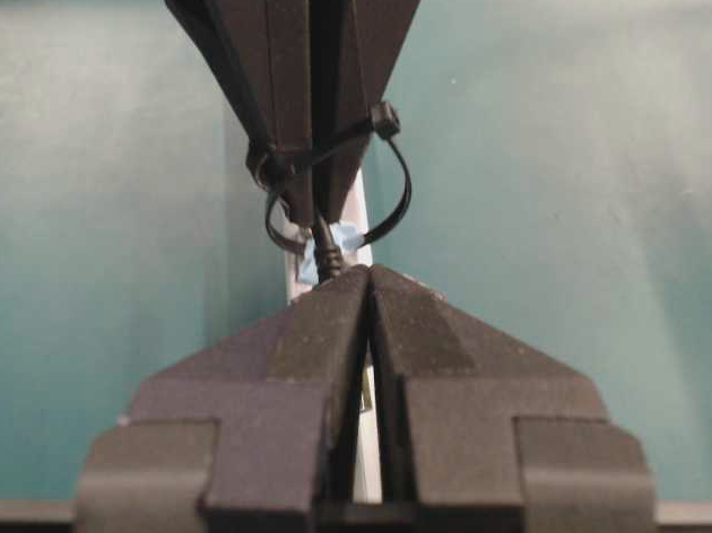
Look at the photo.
Input: how far the surface at 216,491 from the surface at 456,209
Output: 23.2 centimeters
Input: What distance is the surface at 114,151 from the camera at?
Output: 28.7 centimeters
Input: How far away from the viewer does the surface at 338,216 sit?
Output: 22.2 centimeters
Input: i need the depth for the surface at 310,36
Output: 19.1 centimeters
Input: How much distance lies between the surface at 512,85 and the surface at 338,216, point to point?
Output: 13.8 centimeters
Input: Measure how far the surface at 114,151 and the surface at 336,84 are from each other.
Output: 13.4 centimeters
